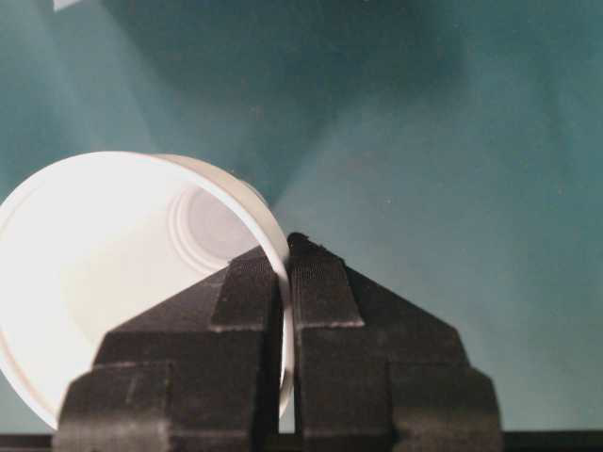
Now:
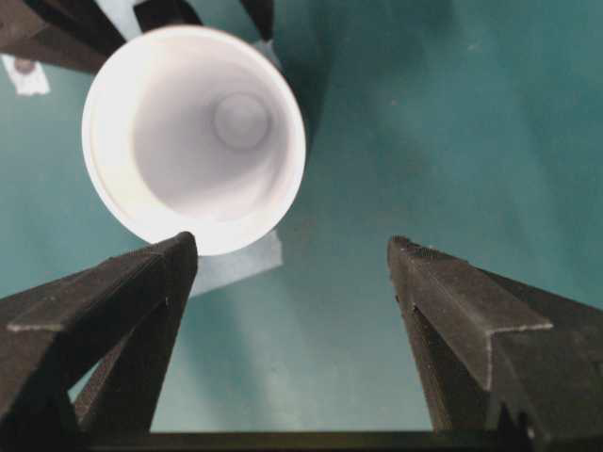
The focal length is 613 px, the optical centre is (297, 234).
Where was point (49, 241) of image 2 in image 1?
out of view
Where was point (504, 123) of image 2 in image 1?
[528, 43]
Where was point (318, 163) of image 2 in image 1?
[267, 100]
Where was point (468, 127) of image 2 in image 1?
[478, 48]
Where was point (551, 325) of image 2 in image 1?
on the gripper
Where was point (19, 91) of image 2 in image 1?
out of view
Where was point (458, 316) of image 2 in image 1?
on the gripper
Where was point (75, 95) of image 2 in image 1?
out of view
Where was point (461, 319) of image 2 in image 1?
on the gripper
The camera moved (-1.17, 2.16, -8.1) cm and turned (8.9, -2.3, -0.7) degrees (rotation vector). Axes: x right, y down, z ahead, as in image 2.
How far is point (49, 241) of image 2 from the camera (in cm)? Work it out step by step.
In image 1: out of view, so can't triangulate
Depth by eye ~ 31.1 cm
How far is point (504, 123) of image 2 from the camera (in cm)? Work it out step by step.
In image 1: (528, 43)
Lens distortion: small
With the camera's turn undone = (528, 43) rotated by (-8.9, 2.3, 0.7) degrees = (550, 144)
Disparity in x = 550 - 504 = 46 px
Pixels from centre = 550 - 297 = 253 px
Depth = (focal length * move right - pixels from centre * move ahead) / disparity = (613 * (-1.17) - 253 * (-8.1)) / 46 = (-717.21 - (-2049.3)) / 46 = 1332.09 / 46 = 29.0 cm
